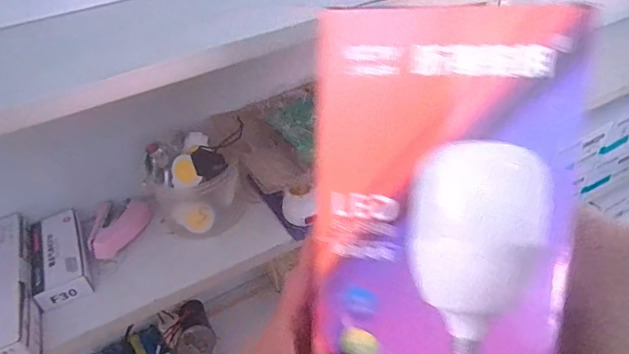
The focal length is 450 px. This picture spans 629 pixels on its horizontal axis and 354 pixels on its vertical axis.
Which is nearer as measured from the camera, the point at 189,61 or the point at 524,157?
the point at 524,157

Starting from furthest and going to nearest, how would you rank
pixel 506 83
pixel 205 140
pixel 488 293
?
pixel 205 140
pixel 488 293
pixel 506 83

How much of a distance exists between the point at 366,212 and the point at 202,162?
0.35 m

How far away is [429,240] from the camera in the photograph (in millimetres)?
228

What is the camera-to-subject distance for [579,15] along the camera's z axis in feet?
0.66

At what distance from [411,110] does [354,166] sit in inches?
1.58

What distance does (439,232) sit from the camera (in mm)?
226

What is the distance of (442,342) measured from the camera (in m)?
0.24

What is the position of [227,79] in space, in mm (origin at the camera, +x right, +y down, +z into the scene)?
(-127, -142, 656)

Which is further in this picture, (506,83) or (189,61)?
(189,61)

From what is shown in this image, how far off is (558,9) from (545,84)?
0.109 feet

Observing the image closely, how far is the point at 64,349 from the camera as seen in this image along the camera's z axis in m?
0.77

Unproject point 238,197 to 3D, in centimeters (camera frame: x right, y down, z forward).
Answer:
(-10.1, 2.7, 59.4)

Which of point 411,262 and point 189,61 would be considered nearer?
point 411,262

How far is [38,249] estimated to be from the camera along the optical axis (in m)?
0.55

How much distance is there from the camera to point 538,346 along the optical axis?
9.12 inches

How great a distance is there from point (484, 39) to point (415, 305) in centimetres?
13.6

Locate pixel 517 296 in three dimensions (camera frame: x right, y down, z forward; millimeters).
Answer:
(103, 60, 228)

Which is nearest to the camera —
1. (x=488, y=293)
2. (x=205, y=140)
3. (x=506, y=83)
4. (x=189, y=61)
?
(x=506, y=83)

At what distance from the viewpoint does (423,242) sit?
0.748 feet

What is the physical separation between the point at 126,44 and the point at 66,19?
0.08 meters

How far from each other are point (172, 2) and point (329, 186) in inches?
17.96

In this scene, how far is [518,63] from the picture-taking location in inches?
8.17
